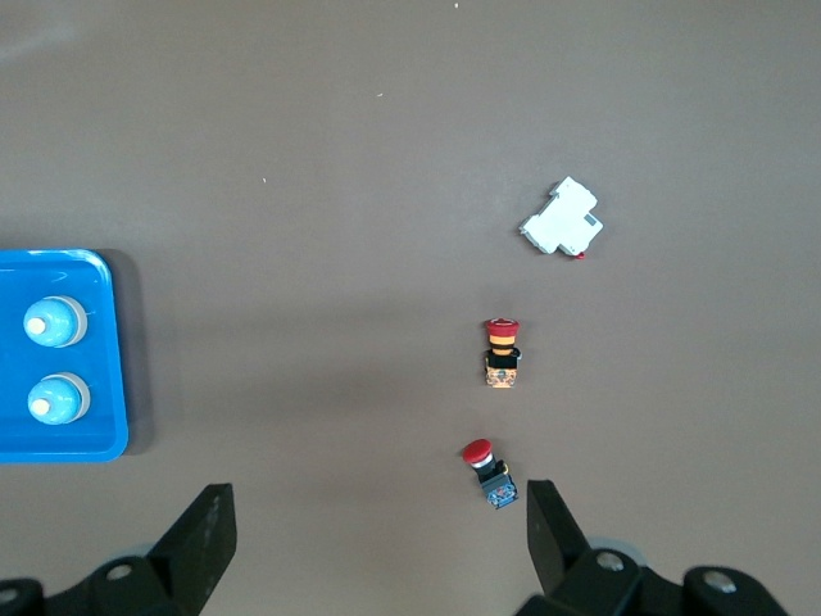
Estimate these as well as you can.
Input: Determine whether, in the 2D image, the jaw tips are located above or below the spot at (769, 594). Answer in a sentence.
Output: The jaw tips appear above the spot at (769, 594) in the 2D image.
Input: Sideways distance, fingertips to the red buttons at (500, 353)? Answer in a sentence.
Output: The left-right offset of the red buttons at (500, 353) with respect to the end effector is 11.6 cm right.
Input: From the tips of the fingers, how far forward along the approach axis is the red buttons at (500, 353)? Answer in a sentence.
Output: Counting only the direction the gripper points, the red buttons at (500, 353) is ahead of the jaw tips by 40.9 cm.
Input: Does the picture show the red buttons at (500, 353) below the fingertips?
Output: No.
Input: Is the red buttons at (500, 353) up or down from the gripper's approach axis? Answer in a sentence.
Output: In gripper coordinates, the vertical direction toward the red buttons at (500, 353) is down.
